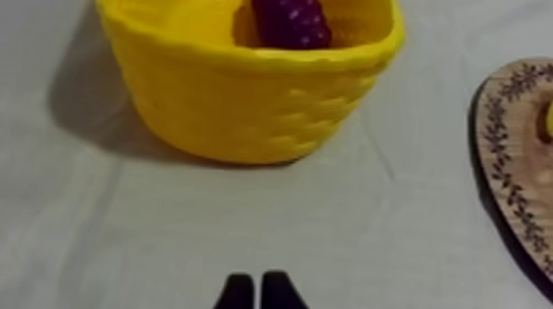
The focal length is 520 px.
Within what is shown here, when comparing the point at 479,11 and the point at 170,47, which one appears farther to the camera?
the point at 479,11

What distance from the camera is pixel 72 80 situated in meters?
0.396

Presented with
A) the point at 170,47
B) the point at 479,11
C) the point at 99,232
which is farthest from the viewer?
the point at 479,11

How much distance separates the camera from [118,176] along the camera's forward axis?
34.6 centimetres

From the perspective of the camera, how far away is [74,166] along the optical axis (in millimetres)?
345

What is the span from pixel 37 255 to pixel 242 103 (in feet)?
0.524

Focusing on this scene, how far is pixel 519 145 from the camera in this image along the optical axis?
41.1 centimetres

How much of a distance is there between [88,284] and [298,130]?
0.162 meters

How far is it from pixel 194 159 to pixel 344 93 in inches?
4.68

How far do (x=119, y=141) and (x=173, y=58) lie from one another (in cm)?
11.5

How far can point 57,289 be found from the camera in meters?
0.287

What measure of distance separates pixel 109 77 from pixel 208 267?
0.185 metres

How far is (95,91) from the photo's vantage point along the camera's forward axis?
0.393 metres

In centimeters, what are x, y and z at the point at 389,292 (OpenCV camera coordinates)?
(7.2, 8.6, 31.7)

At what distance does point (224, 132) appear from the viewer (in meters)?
0.325

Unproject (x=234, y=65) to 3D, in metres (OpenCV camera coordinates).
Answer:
(-0.022, -0.047, 0.273)

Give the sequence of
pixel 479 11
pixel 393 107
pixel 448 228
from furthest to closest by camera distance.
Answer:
pixel 479 11 → pixel 393 107 → pixel 448 228

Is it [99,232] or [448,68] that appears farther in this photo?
[448,68]

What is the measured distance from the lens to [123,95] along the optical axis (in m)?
0.393

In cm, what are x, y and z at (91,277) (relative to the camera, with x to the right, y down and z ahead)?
(-11.1, 7.4, 29.5)

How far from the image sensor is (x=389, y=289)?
319 mm

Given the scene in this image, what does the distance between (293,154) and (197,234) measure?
0.281ft

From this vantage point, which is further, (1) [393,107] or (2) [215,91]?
(1) [393,107]
